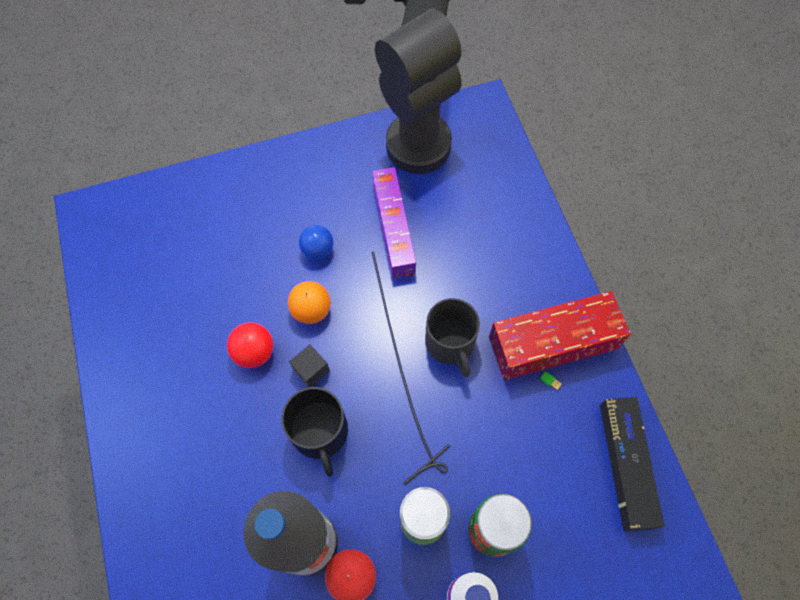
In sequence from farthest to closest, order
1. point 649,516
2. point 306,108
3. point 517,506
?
1. point 306,108
2. point 649,516
3. point 517,506

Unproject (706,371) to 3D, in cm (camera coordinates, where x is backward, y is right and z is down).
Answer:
(-192.4, 84.7, 19.8)

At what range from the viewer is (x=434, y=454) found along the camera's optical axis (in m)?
1.065

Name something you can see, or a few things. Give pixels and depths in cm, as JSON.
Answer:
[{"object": "box", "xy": [631, 465], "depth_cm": 101.8}]

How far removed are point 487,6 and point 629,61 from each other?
1.734 feet

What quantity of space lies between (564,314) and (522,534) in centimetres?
34.9

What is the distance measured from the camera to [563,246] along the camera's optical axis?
120.1 centimetres

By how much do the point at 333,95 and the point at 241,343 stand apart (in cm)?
144.2

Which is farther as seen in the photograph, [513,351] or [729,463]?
[729,463]

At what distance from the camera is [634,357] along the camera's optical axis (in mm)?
1942

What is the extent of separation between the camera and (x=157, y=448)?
42.22 inches

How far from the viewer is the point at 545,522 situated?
1.025 m

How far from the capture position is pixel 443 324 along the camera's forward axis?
1143mm

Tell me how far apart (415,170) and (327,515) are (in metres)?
0.606

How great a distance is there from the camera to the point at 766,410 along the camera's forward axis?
6.168 feet

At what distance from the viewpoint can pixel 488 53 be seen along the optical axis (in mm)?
2366

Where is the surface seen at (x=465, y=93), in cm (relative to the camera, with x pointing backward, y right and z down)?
(-133.0, 12.5, -39.4)

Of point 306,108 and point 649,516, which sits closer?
point 649,516
